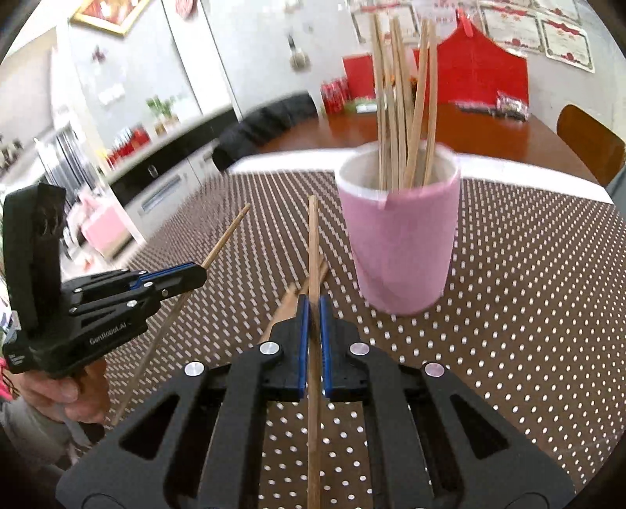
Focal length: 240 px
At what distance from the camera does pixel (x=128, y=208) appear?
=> Roughly 86.5 cm from the viewpoint.
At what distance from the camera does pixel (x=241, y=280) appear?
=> Looks like 25.3 cm.
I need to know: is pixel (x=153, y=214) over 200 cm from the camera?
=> no
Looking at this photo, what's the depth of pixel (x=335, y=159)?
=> It's about 42.4 cm away.
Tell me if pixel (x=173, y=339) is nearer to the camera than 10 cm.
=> no
